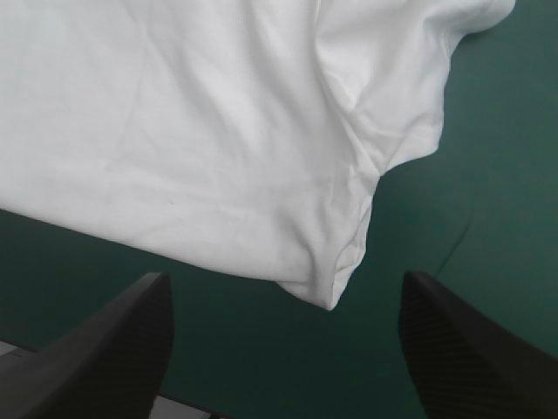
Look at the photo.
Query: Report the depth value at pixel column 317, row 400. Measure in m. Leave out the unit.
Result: 0.251
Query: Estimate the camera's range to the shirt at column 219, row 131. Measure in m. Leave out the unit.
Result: 0.239
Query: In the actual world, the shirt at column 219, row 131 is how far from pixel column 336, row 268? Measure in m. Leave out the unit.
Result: 0.099
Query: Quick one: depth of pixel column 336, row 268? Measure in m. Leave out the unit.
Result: 0.235
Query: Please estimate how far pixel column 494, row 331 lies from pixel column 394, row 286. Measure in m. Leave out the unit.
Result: 0.155
